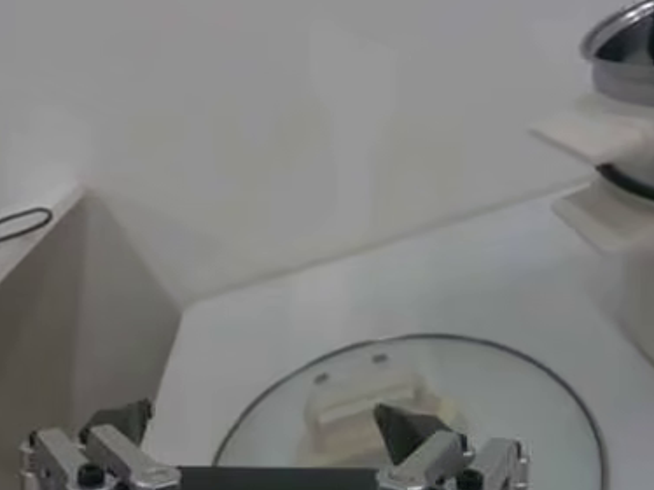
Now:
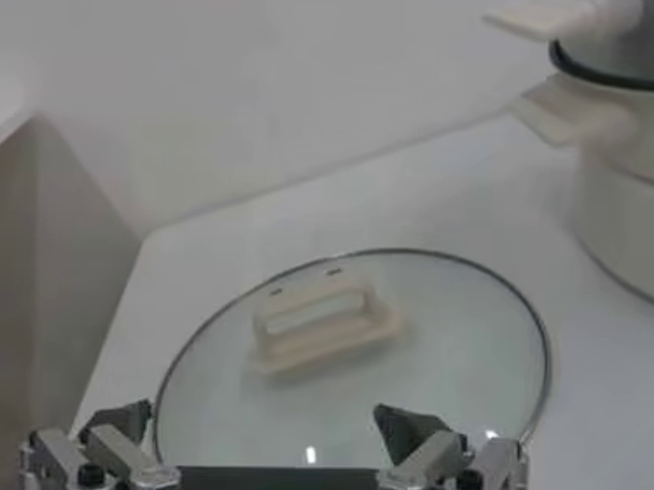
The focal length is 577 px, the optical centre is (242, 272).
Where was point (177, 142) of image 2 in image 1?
[220, 220]
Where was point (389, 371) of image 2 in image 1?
hidden
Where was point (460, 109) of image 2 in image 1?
[497, 191]
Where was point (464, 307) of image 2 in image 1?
[513, 400]
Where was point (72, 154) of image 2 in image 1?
[119, 230]
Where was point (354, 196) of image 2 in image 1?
[394, 277]
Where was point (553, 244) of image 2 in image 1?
[600, 337]
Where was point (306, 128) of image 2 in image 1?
[346, 208]
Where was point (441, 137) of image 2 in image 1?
[479, 218]
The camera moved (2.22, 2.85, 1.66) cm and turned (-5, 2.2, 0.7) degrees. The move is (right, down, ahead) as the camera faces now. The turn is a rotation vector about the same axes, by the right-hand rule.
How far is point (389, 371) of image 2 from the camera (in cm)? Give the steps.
Same point in image 1: hidden, so can't triangulate
Depth by eye: about 39.1 cm
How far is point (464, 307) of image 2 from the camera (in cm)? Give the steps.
Same point in image 1: (513, 400)
Lens distortion: small
Without the rotation = (513, 400) rotated by (5, -2.2, -0.7) degrees = (484, 343)
Parallax in y = 343 - 307 = 36 px
Pixels from centre = 343 - 272 = 71 px
Depth = (focal length * move down - pixels from centre * move ahead) / parallax = (577 * 2.85 - 71 * 1.66) / 36 = (1644.45 - 117.86) / 36 = 1526.59 / 36 = 42.4 cm
